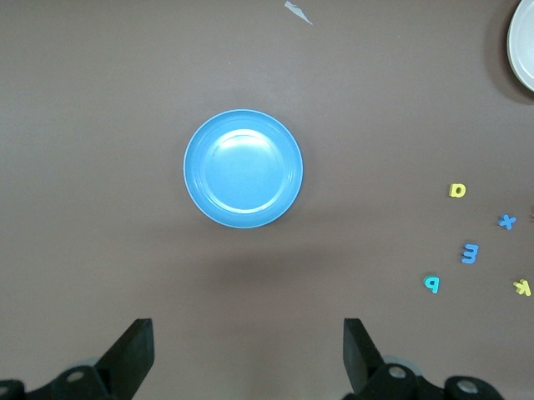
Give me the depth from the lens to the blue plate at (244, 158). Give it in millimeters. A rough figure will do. 552 mm
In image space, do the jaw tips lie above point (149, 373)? yes
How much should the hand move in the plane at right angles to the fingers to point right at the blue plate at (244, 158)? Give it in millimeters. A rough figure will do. 34 mm to the left; 104 mm up
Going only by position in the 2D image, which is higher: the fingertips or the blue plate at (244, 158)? the blue plate at (244, 158)
